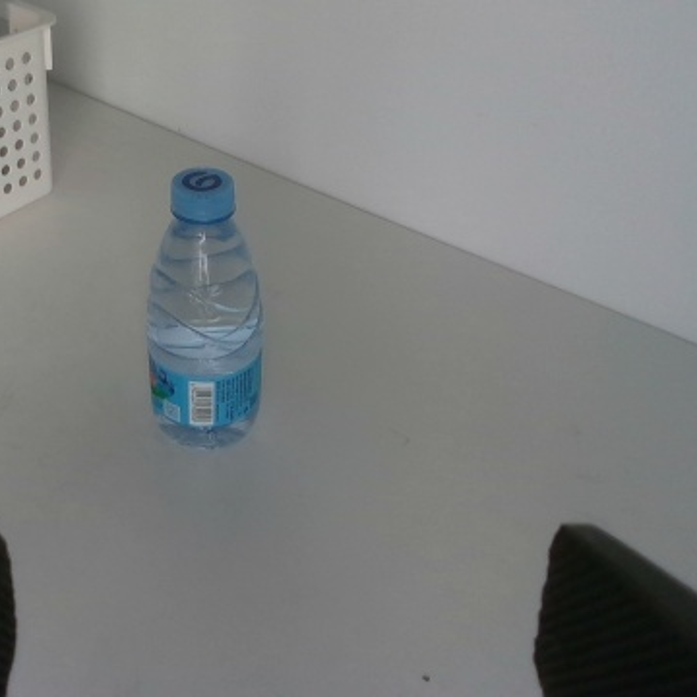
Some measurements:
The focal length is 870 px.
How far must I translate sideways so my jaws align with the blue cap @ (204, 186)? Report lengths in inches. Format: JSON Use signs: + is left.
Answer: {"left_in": 0.9}
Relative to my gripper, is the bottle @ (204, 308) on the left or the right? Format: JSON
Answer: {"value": "left"}
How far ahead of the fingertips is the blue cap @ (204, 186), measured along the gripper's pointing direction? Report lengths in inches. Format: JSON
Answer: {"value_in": 13.1}
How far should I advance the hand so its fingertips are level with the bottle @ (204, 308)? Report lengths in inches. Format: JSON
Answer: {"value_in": 13.0}
